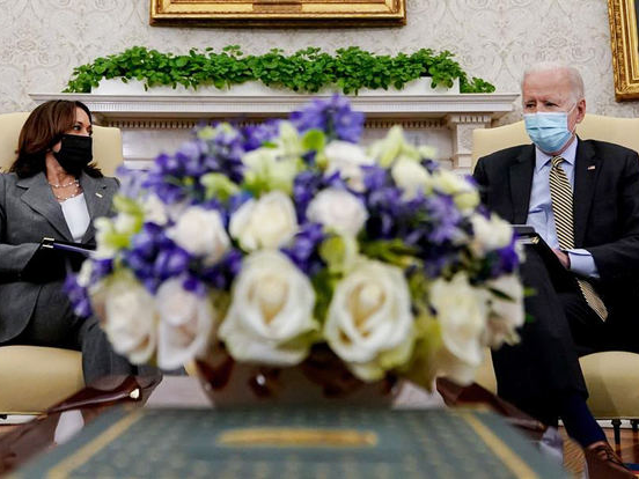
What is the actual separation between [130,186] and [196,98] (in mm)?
3176

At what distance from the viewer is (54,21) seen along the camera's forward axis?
14.5 feet

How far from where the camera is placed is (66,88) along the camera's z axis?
431cm

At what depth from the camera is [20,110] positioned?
4374 mm

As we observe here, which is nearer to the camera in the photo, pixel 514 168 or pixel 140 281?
pixel 140 281

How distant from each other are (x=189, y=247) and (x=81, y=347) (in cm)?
174

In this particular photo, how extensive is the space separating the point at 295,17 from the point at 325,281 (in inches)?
148

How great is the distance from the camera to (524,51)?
14.9 ft

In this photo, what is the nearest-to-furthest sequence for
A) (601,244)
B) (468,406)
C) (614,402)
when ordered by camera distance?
1. (468,406)
2. (614,402)
3. (601,244)

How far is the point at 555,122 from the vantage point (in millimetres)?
2741

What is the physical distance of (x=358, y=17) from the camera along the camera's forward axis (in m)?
4.46

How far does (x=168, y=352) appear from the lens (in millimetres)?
930

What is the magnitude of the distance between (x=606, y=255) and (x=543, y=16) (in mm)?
2638

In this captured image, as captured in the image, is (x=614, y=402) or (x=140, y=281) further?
(x=614, y=402)

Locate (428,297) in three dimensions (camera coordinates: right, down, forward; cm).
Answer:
(14, 7, 95)

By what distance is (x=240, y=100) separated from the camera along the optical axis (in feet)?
13.7

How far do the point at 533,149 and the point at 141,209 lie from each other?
6.99 feet

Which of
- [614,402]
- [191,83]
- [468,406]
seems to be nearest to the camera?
[468,406]

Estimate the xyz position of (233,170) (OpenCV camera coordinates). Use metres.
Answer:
(-0.11, -0.09, 0.99)

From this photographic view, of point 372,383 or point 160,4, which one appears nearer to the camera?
point 372,383

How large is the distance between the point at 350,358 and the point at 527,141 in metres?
2.42

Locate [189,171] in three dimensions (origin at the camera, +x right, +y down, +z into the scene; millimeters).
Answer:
(-173, -90, 991)

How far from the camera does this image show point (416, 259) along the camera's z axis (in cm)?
95
